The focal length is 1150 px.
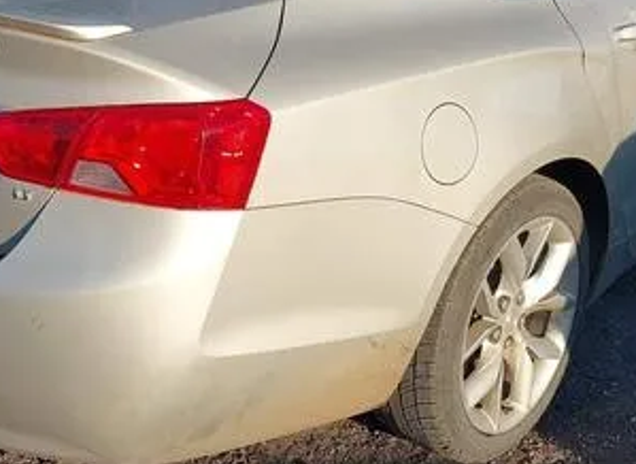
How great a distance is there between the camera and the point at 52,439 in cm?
234

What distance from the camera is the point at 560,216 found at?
306 cm

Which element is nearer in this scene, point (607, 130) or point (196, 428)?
point (196, 428)

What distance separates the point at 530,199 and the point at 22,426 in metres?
1.35

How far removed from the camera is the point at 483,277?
2803mm

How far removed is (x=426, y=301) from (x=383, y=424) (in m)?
0.51

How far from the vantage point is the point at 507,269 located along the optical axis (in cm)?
295

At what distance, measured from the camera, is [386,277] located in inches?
98.8

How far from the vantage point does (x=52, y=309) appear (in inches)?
86.1

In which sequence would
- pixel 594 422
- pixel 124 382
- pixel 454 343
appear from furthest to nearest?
pixel 594 422 > pixel 454 343 > pixel 124 382

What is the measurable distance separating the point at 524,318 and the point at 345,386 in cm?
72

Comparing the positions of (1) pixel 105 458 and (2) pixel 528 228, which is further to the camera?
(2) pixel 528 228

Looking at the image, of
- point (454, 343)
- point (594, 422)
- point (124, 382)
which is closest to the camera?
point (124, 382)

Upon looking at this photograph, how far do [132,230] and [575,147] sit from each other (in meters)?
1.34

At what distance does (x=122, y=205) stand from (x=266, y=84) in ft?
1.22

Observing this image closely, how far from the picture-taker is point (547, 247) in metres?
3.12

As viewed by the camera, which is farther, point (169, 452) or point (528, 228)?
point (528, 228)

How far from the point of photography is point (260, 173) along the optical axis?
87.4 inches

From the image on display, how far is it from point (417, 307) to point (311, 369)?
30 cm

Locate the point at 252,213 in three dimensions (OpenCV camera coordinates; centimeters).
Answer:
(-13, -4, 222)

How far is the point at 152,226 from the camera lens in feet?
7.11

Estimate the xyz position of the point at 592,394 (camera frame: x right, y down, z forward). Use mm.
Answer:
(811, 478, 3445)

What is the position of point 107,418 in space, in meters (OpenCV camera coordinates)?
(-0.41, 0.36, 2.27)
